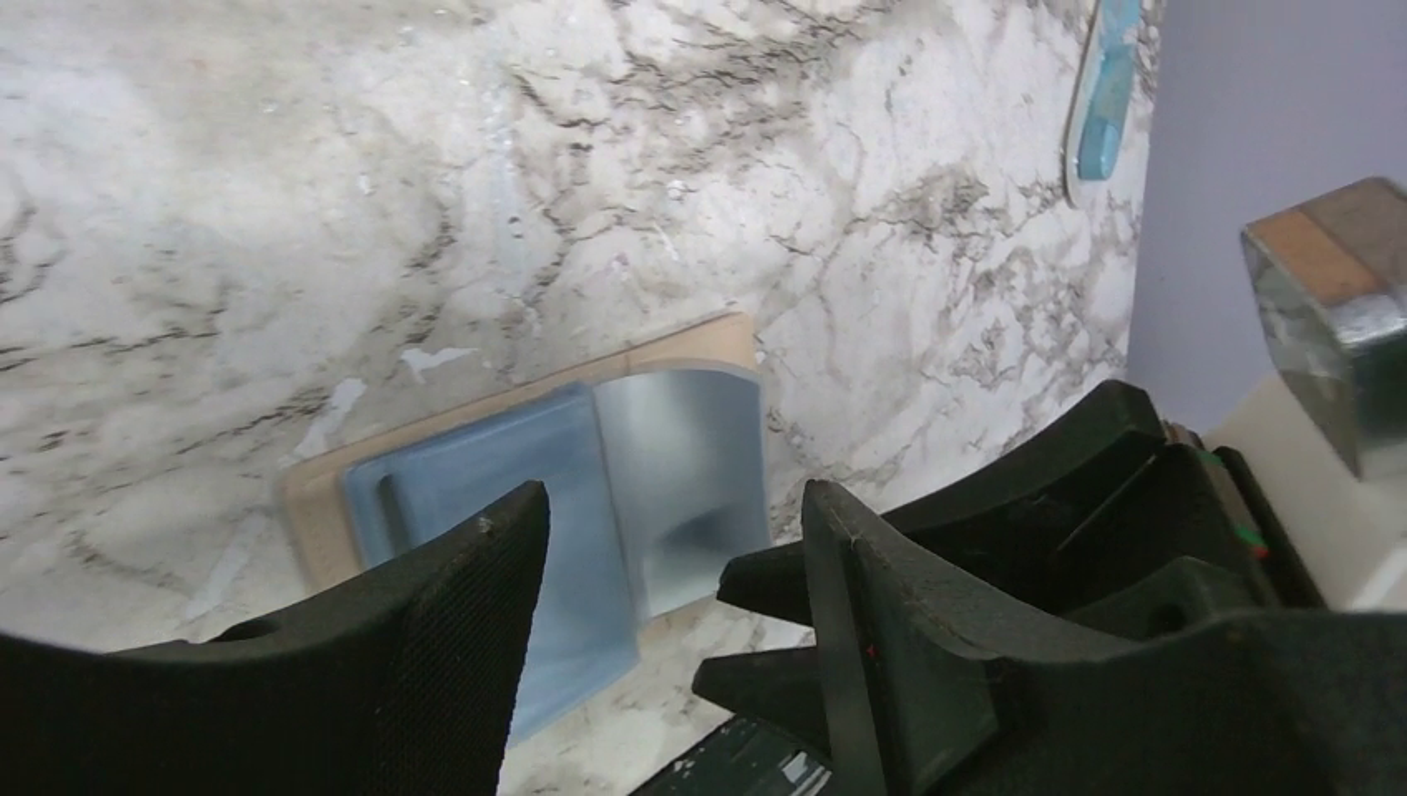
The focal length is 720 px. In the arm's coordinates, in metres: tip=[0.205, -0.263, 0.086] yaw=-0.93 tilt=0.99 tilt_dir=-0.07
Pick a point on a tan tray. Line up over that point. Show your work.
Tan tray: pixel (710, 344)
Spot straight below the gripper: (515, 445)
Gap right in the image ≈ 0.087 m
Gap up in the image ≈ 0.020 m
Image right, in the arm's axes = (cos(yaw), sin(yaw)) = (cos(-0.93), sin(-0.93)) = (0.598, -0.802)
Image up, in the arm's axes = (-sin(yaw), cos(yaw)) = (0.802, 0.598)
Move = gap right × image right + gap up × image up = 0.087 × (0.598, -0.802) + 0.020 × (0.802, 0.598) = (0.068, -0.058) m
New position = tip + move = (0.205, -0.263) + (0.068, -0.058) = (0.273, -0.321) m
Distance to move = √(0.068² + (-0.058)²) = 0.089 m
Lined up already (within 0.02 m)? 0.089 ≥ 0.02, so no
